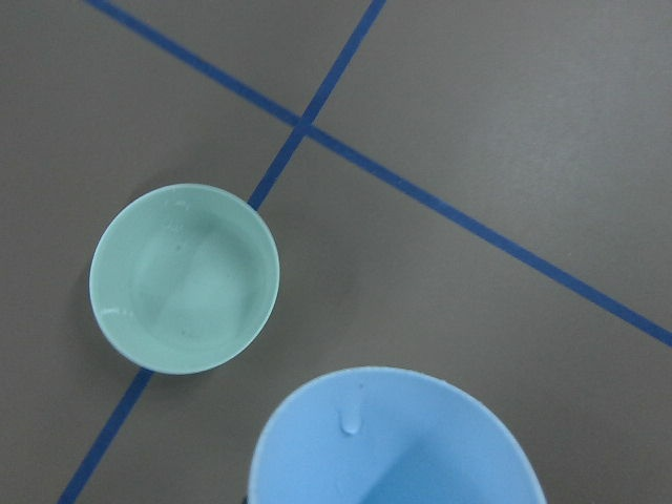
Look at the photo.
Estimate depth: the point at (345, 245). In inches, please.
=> 15
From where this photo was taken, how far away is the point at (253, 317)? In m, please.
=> 0.34
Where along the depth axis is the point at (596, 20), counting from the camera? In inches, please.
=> 17
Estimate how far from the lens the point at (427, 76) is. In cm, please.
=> 41
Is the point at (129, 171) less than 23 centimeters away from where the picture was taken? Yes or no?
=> no
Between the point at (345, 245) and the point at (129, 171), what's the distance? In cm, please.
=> 18
